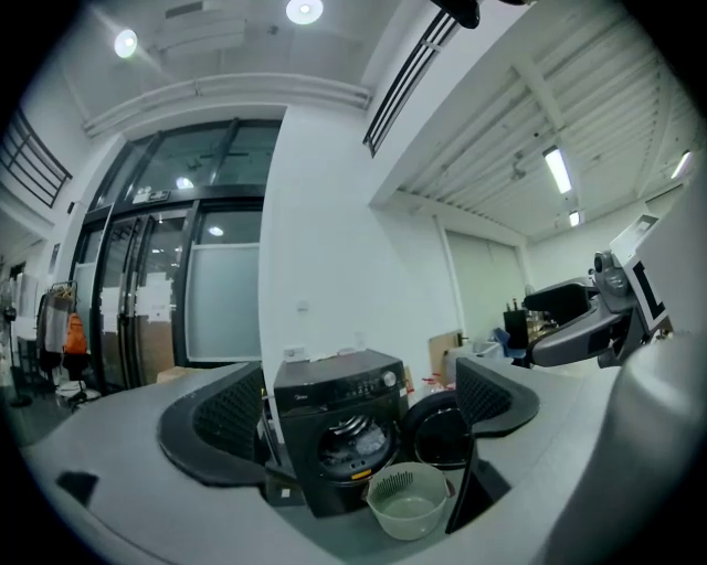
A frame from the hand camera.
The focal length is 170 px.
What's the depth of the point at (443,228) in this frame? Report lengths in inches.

Roughly 91.3 in.

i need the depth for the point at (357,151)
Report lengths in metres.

Roughly 2.119 m.

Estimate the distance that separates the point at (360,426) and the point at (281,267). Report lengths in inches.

Roughly 56.6 in.

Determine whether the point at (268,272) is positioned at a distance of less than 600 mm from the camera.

No.

